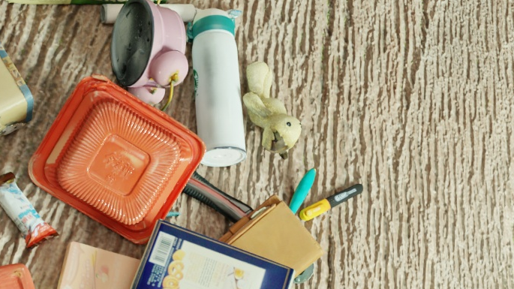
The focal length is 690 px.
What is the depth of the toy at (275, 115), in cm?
98.1
